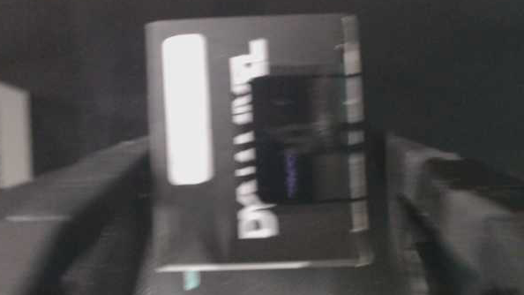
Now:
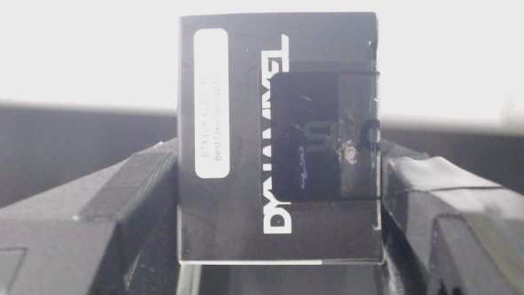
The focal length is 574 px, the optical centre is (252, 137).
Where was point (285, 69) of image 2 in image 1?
moved
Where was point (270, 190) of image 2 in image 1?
moved
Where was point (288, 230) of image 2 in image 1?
moved
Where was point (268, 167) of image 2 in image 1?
moved
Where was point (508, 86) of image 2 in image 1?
out of view
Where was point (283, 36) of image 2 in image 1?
moved
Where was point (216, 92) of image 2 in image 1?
moved
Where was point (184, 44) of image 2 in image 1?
moved
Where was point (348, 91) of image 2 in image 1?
moved
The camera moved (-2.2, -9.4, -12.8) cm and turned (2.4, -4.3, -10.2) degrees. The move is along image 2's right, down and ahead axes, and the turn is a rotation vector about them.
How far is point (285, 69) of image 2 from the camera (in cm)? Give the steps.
Match in image 1: it moved, so can't triangulate
Depth by eye ≈ 13.7 cm
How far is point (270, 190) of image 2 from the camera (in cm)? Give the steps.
Match in image 1: it moved, so can't triangulate
Depth by eye ≈ 13.6 cm
